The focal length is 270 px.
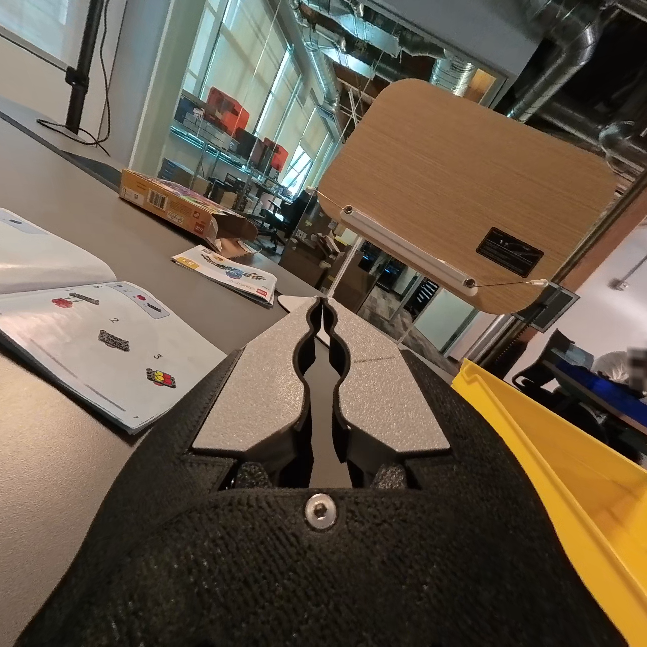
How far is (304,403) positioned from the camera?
3.00 inches

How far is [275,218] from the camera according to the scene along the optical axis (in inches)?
161.33

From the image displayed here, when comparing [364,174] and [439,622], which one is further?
[364,174]

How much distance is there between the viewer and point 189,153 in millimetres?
3765

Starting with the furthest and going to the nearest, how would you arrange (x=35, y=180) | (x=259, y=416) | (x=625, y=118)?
(x=625, y=118)
(x=35, y=180)
(x=259, y=416)

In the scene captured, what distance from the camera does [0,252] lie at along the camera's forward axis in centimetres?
19.4

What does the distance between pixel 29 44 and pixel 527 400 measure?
3.792m

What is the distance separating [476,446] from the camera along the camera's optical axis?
6.5cm

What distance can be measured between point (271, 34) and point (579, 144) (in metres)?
4.433

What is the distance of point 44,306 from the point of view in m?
0.176

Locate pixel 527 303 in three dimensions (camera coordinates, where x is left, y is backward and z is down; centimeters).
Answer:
(-25.8, -34.2, -2.5)

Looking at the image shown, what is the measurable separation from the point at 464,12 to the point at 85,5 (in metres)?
3.082

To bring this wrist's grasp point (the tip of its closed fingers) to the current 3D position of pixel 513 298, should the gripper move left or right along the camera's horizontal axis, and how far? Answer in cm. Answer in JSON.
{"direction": "right", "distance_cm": 24.2}

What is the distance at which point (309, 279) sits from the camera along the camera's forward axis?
2.947 metres

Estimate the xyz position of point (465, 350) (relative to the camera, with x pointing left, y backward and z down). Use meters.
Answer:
(-2.086, -3.977, 0.402)

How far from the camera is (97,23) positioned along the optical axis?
24.44 inches

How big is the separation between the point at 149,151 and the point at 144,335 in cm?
377.0

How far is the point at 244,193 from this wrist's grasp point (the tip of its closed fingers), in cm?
489.4

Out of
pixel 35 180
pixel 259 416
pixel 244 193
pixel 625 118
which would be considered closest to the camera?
pixel 259 416

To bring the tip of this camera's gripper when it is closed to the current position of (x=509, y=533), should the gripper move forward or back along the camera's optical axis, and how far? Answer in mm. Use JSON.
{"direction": "back", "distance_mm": 103}

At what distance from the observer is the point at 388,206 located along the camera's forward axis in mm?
390

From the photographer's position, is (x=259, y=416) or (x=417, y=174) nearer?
(x=259, y=416)

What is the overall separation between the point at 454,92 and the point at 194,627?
4.634 metres

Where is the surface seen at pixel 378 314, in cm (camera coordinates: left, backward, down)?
(-85.2, -417.0, -13.2)

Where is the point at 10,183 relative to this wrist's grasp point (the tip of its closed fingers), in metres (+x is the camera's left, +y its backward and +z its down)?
(0.350, -0.150, -0.143)

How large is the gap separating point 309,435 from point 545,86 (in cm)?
334.0

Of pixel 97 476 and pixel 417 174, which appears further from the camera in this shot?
pixel 417 174
